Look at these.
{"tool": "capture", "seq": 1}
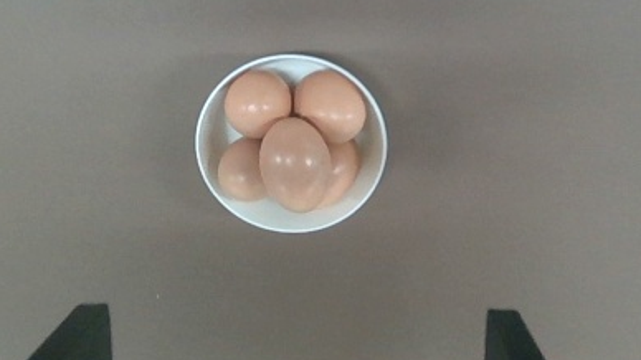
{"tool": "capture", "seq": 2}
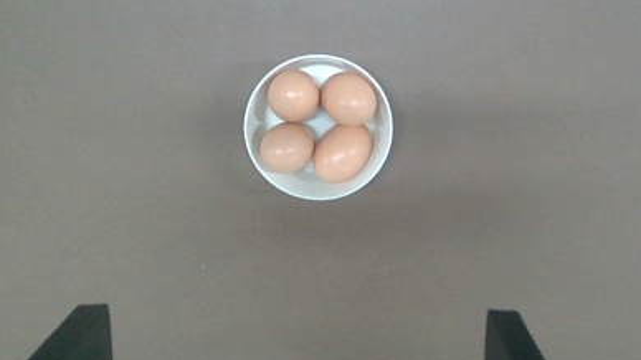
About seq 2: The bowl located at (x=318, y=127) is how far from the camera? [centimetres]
Its depth is about 53.8 centimeters.
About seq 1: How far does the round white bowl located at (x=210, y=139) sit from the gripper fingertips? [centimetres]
The round white bowl located at (x=210, y=139) is 25.9 centimeters away.
